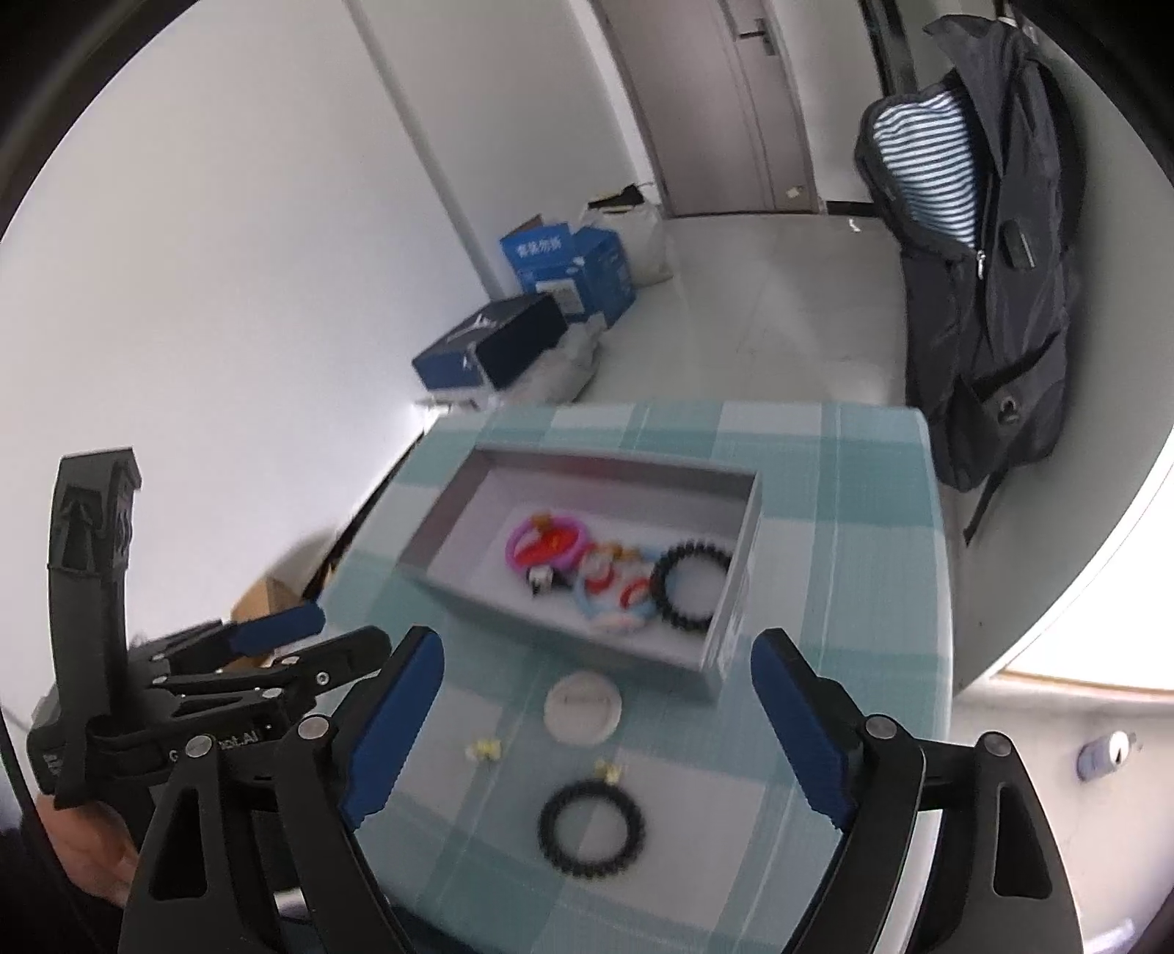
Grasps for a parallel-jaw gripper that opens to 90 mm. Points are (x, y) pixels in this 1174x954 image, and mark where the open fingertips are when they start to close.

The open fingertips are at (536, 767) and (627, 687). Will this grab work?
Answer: No

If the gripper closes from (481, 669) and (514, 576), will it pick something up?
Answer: Yes

